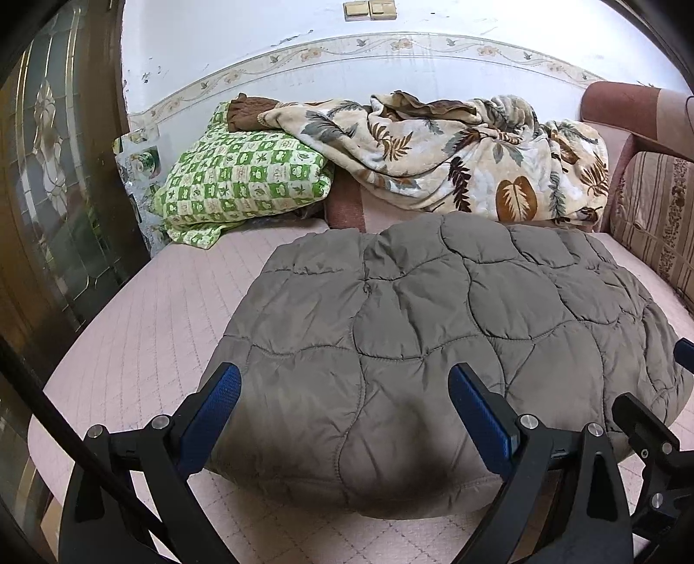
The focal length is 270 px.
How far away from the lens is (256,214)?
0.603 meters

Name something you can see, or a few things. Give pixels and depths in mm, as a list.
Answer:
- pink bed cover (143,330): 368 mm
- grey quilted jacket (434,339): 179 mm

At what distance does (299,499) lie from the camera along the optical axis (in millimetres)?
131

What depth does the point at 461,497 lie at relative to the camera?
111 millimetres

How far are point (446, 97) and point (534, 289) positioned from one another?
80.5 centimetres

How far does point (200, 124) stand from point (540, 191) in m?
1.141

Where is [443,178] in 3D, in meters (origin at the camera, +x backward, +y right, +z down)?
(-0.537, 0.218, -0.248)

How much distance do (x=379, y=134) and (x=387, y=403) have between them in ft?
1.932

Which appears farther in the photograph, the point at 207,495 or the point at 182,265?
the point at 182,265

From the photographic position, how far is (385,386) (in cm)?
16.4

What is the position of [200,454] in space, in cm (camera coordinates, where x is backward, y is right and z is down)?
(-6.5, -4.8, 5.4)

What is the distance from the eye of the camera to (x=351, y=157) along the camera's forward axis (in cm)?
53.1

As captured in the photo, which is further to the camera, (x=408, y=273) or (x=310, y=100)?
(x=310, y=100)

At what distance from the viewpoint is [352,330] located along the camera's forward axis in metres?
0.203

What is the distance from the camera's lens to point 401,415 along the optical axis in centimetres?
14.6

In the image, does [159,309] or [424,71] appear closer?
[159,309]

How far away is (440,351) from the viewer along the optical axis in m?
0.171

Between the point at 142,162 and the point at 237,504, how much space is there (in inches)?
41.51
